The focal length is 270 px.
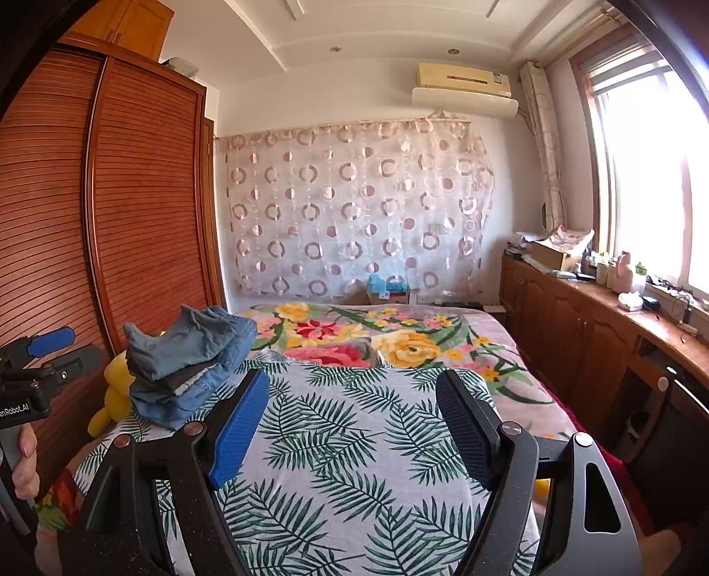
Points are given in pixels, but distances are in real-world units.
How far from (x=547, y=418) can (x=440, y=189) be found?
1.977 meters

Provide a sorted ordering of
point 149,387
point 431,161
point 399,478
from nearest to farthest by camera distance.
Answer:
1. point 399,478
2. point 149,387
3. point 431,161

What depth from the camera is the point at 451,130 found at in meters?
1.971

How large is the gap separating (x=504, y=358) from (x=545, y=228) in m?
1.543

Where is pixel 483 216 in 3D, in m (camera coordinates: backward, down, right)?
(-2.195, -0.831, 1.159)

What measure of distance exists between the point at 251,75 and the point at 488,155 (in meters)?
2.274

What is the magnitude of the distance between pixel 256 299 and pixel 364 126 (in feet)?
6.186

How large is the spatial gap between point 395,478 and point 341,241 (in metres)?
2.295

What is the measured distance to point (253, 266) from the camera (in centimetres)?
265.1

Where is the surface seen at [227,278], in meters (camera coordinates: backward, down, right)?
(-2.759, -0.348, -1.216)

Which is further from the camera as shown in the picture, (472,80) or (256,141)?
(256,141)

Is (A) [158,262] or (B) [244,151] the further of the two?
(B) [244,151]

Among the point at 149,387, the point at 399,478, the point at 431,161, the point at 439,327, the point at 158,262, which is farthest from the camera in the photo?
the point at 431,161

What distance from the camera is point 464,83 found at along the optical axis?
1625 millimetres

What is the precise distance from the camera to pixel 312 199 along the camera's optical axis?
2340mm

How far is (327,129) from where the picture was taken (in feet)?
6.904

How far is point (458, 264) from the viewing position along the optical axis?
7.796 feet

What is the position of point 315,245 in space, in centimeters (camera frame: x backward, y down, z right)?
(-247.8, -59.2, -28.3)

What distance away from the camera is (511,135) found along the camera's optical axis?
6.167 ft

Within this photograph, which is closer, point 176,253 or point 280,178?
point 176,253

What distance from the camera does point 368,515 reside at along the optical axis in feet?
0.845

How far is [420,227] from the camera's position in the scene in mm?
2332

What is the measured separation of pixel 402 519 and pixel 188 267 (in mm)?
1454
